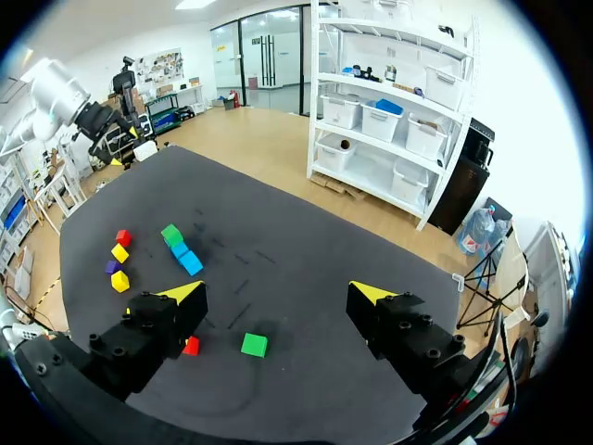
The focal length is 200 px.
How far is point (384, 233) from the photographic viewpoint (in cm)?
133.2

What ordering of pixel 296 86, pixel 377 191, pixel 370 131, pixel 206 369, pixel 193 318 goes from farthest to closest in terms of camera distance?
pixel 296 86 > pixel 377 191 > pixel 370 131 > pixel 206 369 > pixel 193 318

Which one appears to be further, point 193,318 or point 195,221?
point 195,221

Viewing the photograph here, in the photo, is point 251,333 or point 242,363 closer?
point 242,363

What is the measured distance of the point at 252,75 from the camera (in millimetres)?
3093

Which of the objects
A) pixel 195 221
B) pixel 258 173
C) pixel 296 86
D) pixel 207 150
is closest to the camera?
pixel 195 221

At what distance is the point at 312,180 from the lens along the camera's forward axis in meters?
1.774

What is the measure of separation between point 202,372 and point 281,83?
3.847 metres

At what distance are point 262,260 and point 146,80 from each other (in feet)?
13.436

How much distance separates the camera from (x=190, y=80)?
9.837 feet

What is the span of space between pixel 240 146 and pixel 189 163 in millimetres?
1817

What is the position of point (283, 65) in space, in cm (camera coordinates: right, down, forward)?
(-1.7, -265.2, 270.0)

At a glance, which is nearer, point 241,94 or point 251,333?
point 251,333

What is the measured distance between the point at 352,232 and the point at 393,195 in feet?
4.032

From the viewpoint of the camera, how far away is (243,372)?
0.710ft

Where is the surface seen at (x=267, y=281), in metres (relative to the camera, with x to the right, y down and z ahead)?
(-0.030, 0.115, 0.333)

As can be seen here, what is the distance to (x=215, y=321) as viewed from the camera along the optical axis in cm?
27.5

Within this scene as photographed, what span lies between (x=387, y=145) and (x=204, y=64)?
411.6cm

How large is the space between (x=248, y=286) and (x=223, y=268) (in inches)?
2.45

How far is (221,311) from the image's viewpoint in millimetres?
289

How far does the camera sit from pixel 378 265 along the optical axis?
0.346 meters

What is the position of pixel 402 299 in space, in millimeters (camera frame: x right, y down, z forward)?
(53, 38, 71)

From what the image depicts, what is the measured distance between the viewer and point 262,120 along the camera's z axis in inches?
116.38
